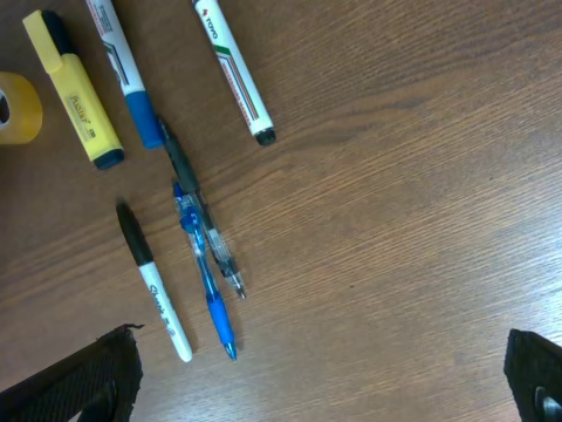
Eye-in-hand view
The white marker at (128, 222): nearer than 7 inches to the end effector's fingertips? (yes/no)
no
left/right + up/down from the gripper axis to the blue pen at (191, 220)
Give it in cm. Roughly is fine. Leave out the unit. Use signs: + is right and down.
-10, 5
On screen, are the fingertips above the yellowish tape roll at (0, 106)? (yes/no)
no
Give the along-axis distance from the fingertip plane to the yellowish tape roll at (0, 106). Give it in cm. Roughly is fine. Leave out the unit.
23
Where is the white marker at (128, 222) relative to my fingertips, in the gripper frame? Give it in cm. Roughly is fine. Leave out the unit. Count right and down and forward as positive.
-16, 6, 19
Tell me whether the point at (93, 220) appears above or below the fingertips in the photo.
above
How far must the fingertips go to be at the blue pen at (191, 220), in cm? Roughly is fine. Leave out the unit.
21
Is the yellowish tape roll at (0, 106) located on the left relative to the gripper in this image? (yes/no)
yes
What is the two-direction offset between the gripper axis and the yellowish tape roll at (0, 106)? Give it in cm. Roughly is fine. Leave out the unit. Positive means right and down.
-26, -2
